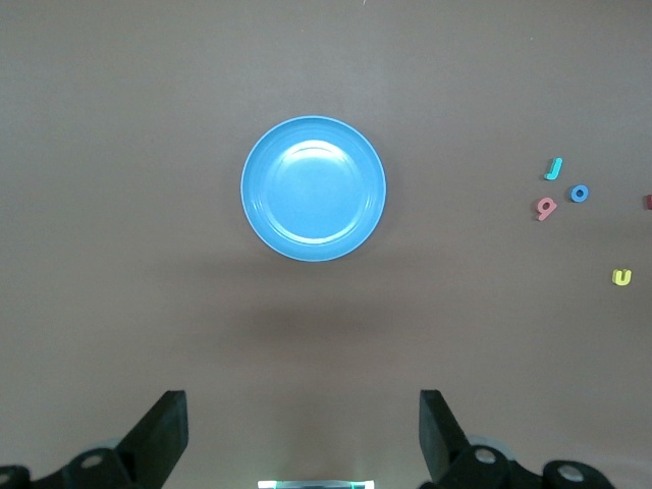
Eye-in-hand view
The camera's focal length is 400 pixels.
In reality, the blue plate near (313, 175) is 19.8 centimetres wide.
